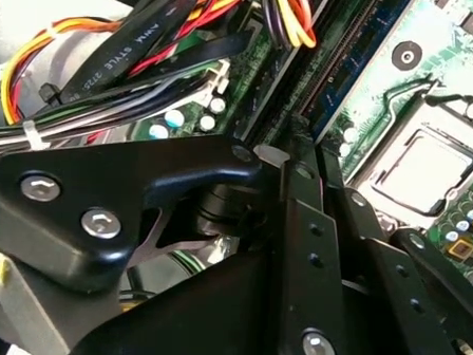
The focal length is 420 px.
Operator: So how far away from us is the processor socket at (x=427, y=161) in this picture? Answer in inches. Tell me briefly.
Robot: The z-distance from the camera to the processor socket at (x=427, y=161) is 7.2 inches.
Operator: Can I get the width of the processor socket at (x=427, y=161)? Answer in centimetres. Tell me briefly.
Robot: Width-wise, the processor socket at (x=427, y=161) comes in at 5.5 centimetres.
